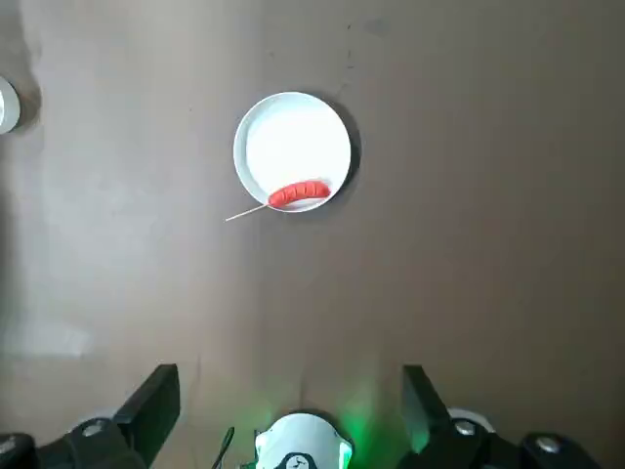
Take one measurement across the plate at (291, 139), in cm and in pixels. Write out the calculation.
Real span ≈ 18.6 cm
Opposite edges: (291, 92), (291, 212)
Span in pixels = 212 − 92 = 120 px
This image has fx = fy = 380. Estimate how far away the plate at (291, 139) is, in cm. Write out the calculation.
Depth = focal length × real span / span in pixels = 380 × 18.6 / 120 = 58.9 cm
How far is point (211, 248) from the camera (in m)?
0.661
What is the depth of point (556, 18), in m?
0.534
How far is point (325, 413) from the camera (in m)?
0.722
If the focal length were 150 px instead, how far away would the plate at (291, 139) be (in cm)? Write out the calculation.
Depth = focal length × real span / span in pixels = 150 × 18.6 / 120 = 23.2 cm
